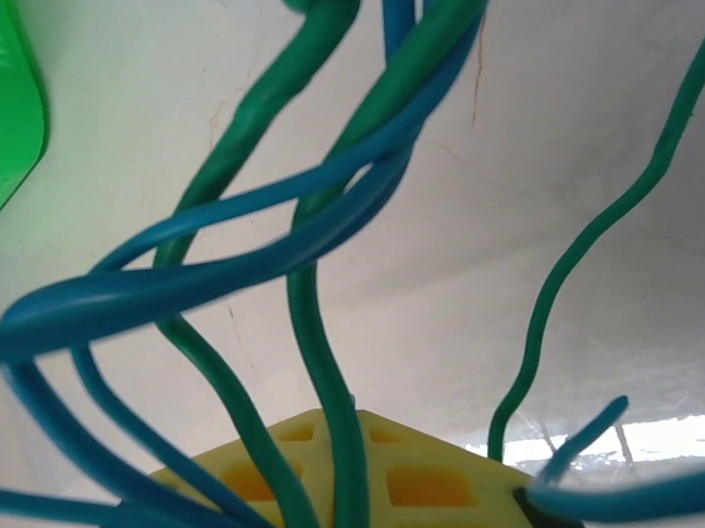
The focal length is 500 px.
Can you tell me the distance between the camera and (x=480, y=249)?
0.136 metres

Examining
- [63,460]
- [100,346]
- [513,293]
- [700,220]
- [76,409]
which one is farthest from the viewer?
[63,460]

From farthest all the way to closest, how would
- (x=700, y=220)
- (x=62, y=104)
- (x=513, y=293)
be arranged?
(x=62, y=104)
(x=513, y=293)
(x=700, y=220)

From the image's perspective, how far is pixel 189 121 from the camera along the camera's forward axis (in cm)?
19.2

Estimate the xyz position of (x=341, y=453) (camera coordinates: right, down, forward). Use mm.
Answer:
(-1, 25, 65)

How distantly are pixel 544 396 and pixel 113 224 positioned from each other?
20.4 cm

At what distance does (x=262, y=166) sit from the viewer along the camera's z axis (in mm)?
175

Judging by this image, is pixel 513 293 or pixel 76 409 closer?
pixel 513 293

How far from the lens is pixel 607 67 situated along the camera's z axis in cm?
11.1

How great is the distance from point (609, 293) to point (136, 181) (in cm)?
19.3

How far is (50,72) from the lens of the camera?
0.796 feet

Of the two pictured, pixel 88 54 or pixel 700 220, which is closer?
pixel 700 220

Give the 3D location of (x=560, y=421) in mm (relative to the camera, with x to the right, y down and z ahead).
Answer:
(55, 42, 134)

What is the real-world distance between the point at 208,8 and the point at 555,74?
0.410 ft

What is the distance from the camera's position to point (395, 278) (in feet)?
0.503

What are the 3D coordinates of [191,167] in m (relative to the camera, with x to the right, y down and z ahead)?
(-0.065, -0.039, 0.196)

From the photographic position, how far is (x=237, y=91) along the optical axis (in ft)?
0.573

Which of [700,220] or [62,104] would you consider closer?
[700,220]

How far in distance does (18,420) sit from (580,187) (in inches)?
16.43

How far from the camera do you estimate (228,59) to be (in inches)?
6.85

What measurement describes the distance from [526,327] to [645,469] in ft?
0.143

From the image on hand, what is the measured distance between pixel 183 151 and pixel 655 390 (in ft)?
0.584

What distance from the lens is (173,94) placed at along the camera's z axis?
0.637ft
